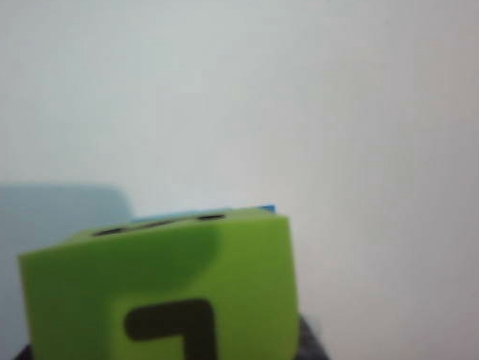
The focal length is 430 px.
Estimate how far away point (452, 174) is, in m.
0.218
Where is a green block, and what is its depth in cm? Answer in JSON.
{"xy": [190, 290], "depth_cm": 7.8}
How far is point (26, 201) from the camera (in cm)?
18.6
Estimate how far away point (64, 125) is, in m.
0.196
